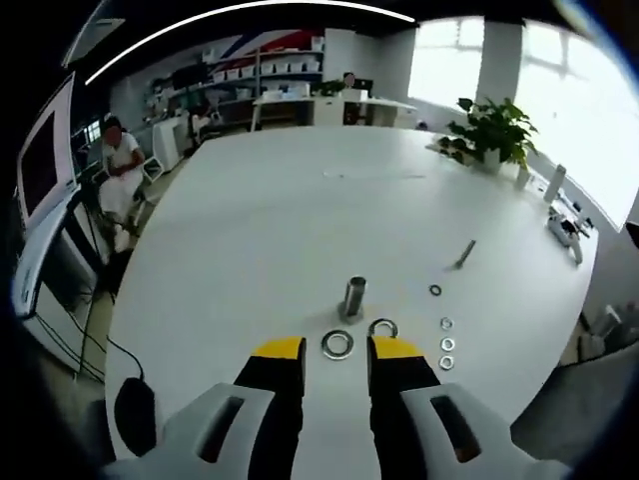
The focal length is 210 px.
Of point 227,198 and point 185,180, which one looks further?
point 185,180

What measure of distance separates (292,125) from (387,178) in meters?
4.004

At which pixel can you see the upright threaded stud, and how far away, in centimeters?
(354,296), 19.9 centimeters

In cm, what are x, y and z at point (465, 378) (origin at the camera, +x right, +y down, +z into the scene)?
(15.5, 15.6, 17.7)

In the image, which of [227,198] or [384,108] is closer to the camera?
[227,198]

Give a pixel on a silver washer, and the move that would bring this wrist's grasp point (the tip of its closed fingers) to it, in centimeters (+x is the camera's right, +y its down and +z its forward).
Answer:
(337, 346), offset (0.7, 5.9, 8.8)

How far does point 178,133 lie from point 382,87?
432.1 centimetres

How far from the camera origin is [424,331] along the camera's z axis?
22.6 centimetres

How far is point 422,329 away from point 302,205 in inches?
11.66

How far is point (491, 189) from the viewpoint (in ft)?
1.855

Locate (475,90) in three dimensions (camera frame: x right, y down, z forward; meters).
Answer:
(1.921, -2.108, 1.786)

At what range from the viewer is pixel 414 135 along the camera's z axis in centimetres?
93.8

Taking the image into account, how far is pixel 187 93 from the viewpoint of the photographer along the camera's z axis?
206.0 cm

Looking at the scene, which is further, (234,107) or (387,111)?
(234,107)

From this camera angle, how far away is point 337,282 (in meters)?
0.274

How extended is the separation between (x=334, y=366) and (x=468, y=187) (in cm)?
61.4

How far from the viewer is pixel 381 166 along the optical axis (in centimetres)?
55.9

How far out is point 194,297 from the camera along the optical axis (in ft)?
0.776

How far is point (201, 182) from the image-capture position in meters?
0.463
